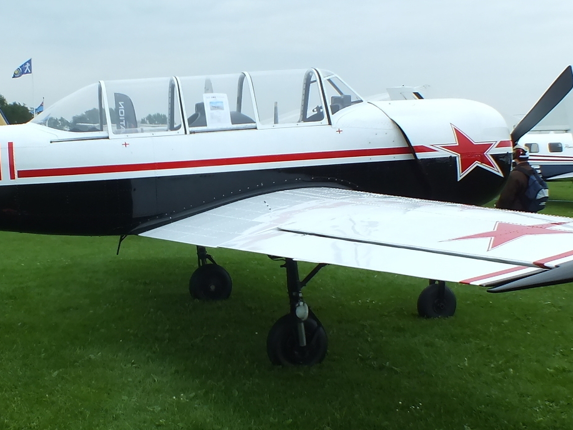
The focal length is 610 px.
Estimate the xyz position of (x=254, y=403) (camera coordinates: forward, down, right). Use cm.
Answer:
(431, 125, -24)

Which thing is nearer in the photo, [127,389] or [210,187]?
[127,389]

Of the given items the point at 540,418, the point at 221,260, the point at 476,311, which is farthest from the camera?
the point at 221,260

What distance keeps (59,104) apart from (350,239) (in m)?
3.22

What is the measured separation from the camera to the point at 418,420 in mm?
4196

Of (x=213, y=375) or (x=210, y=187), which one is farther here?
(x=210, y=187)

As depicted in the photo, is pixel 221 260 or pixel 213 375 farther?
pixel 221 260

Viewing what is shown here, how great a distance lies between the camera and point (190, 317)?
618cm

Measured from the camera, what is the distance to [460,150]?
6.49 metres

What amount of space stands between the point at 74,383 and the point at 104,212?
68.0 inches

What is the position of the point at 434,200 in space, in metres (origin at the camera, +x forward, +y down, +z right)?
(6.56, -0.17, 1.44)

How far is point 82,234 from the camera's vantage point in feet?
18.8

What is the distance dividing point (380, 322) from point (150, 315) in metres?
2.23

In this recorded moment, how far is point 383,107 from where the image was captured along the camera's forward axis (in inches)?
254

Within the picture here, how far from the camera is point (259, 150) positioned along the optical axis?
5926mm

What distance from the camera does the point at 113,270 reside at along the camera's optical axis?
806 centimetres

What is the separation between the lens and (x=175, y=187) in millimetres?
5715

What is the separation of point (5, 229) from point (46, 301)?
4.55 ft

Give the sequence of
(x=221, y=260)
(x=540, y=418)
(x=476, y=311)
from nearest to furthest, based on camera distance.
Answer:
1. (x=540, y=418)
2. (x=476, y=311)
3. (x=221, y=260)

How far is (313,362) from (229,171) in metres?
1.89

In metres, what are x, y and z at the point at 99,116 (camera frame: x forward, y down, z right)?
(5.60, -0.93, -1.77)

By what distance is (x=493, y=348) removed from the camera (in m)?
5.65

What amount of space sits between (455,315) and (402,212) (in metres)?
2.24
